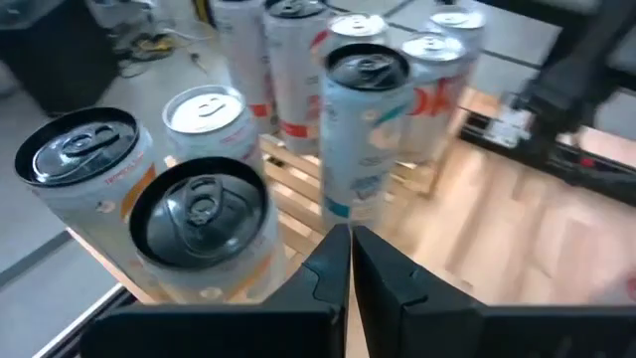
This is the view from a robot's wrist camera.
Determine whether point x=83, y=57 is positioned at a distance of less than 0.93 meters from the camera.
nope
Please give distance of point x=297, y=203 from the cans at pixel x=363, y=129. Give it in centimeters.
14.4
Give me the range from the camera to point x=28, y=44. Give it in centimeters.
164.6
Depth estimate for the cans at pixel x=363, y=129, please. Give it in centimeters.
19.5
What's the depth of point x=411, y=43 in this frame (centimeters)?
28.5
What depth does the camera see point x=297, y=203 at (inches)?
12.6
